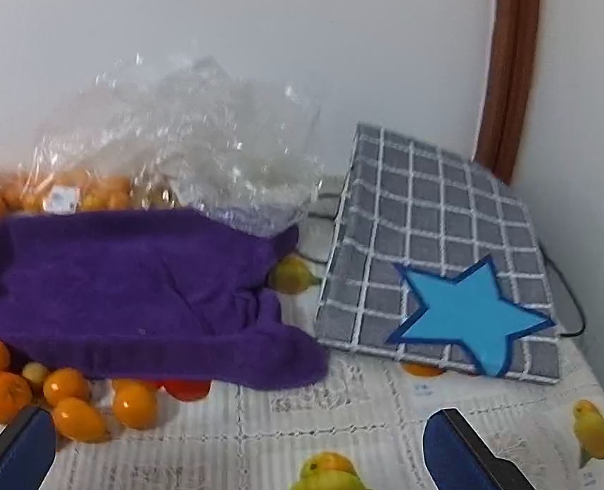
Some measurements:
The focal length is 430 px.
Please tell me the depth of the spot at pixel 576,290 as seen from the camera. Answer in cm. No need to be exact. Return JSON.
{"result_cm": 50}

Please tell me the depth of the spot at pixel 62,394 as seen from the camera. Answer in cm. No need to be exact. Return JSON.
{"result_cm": 28}

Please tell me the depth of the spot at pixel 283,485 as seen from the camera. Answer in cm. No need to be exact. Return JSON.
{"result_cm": 26}

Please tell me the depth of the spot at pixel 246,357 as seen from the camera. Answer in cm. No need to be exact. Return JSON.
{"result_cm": 32}

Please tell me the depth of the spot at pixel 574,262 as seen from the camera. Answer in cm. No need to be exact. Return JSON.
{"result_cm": 51}

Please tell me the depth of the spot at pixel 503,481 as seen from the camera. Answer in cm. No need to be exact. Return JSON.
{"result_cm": 8}

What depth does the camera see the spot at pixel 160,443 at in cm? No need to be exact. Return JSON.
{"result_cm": 28}

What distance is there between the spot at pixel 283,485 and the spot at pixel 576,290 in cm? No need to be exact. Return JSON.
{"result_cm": 47}

